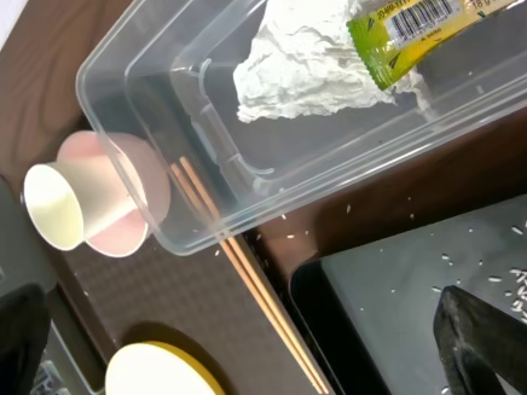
To avoid the yellow-green wrapper at pixel (446, 3), does the gripper go right or left?
A. left B. right
Answer: A. left
relative to the white tissue at pixel (319, 45), is the yellow-green wrapper at pixel (446, 3) left or right in the picture?
A. left B. right
Answer: B. right
Should the gripper move down or up in the image if it needs to back off from the white tissue at pixel (319, 45)?
A. up B. down
Answer: B. down
